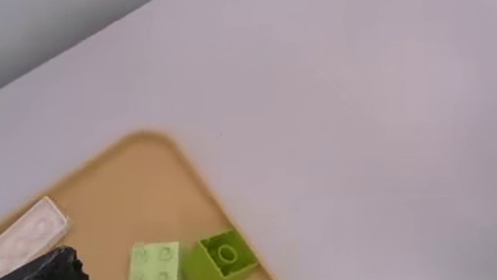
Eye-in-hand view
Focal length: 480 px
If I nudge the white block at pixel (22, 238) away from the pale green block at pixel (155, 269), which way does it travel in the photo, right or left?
Left
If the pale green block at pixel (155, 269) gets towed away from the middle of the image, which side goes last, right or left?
Right
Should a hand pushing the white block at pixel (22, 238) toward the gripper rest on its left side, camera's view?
Yes
